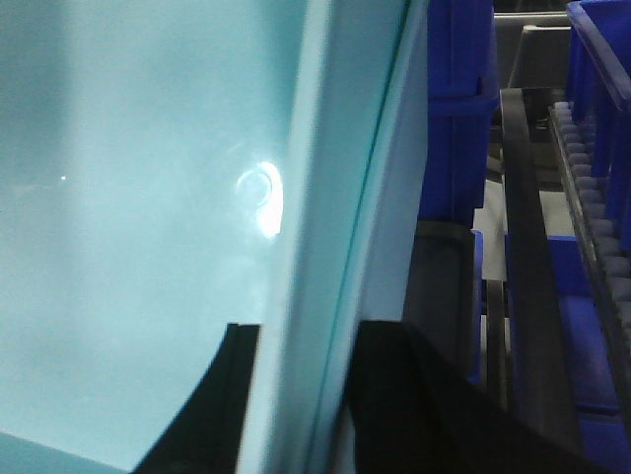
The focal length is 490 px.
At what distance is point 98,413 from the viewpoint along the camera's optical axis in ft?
0.671

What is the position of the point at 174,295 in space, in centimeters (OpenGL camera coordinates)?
(-5.7, -3.0, -20.0)

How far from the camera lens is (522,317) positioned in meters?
0.456

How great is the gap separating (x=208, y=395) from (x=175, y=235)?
0.405 ft

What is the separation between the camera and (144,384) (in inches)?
7.83

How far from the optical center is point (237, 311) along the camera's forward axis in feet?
0.627

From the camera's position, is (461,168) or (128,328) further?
(461,168)

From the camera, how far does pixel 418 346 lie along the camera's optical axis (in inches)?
3.97

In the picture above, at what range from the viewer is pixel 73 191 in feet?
0.702

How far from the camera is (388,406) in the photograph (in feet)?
0.265

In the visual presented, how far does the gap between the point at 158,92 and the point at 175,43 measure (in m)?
0.020

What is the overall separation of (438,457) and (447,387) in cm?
1.8

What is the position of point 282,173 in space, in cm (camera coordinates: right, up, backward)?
(-1.3, 1.8, -18.8)

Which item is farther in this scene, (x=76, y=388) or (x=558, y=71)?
(x=558, y=71)

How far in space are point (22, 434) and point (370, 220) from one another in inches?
7.82

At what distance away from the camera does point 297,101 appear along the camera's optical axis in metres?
0.078

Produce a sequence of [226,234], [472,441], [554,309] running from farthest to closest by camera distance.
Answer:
[554,309]
[226,234]
[472,441]

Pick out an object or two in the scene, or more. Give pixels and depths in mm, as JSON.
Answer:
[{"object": "roller track", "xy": [592, 187], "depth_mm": 613}, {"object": "dark blue bin", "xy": [458, 109], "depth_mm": 479}, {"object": "dark rail", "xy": [528, 276], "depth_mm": 497}, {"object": "pale blue bin", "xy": [127, 197], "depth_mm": 207}]
